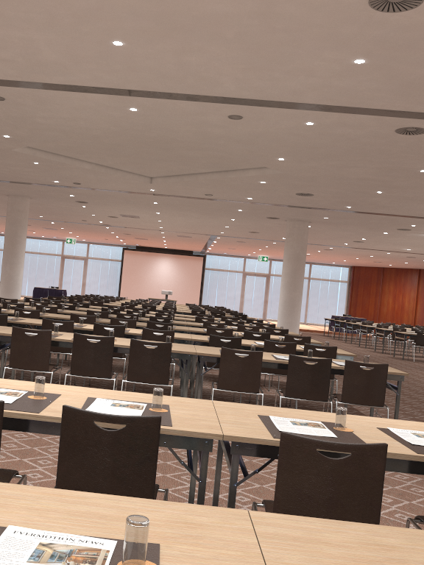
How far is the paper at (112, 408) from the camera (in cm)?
345.5
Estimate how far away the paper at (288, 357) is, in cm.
743.8
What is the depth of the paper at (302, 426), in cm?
341.4
